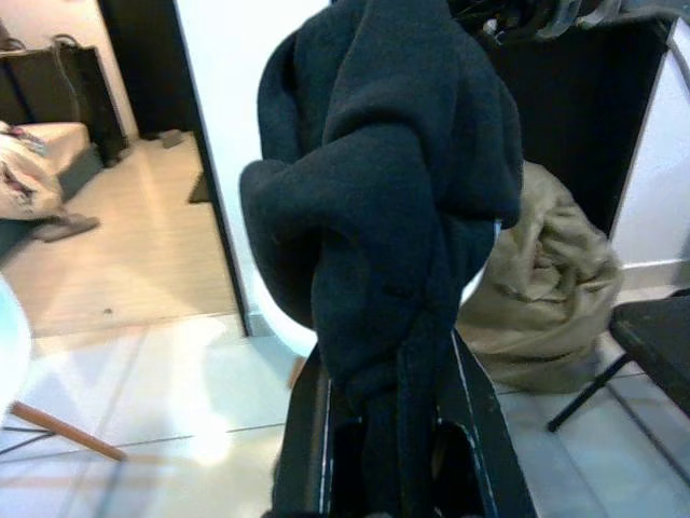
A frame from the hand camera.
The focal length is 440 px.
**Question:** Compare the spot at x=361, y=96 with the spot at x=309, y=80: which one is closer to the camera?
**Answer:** The spot at x=361, y=96.

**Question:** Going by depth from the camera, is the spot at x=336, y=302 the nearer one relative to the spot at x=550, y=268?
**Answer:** Yep.

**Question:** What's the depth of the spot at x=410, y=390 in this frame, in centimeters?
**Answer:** About 6.5cm.

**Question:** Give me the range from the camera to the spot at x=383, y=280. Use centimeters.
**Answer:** About 6.6cm.

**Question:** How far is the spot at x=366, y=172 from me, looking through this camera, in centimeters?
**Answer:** About 6.9cm.

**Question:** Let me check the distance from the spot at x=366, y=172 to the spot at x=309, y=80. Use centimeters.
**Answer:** About 5.1cm.

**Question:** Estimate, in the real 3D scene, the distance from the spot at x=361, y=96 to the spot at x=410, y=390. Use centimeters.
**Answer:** About 5.2cm.

